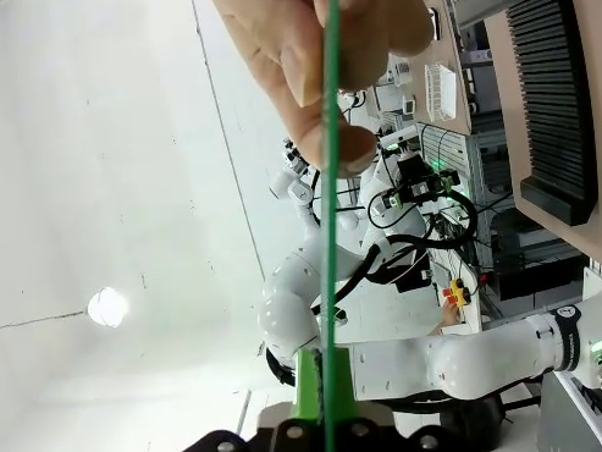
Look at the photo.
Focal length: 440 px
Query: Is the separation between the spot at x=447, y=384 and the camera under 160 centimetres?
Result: yes
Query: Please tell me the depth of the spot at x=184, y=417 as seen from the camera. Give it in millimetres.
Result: Its depth is about 4010 millimetres.
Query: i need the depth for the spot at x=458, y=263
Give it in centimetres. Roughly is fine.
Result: It's about 208 centimetres away.
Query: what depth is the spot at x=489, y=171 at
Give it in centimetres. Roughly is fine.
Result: Looks like 177 centimetres.
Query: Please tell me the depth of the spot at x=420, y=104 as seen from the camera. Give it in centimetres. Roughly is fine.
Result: 228 centimetres or so.
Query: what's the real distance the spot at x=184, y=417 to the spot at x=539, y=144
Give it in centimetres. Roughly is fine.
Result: Estimated: 425 centimetres.
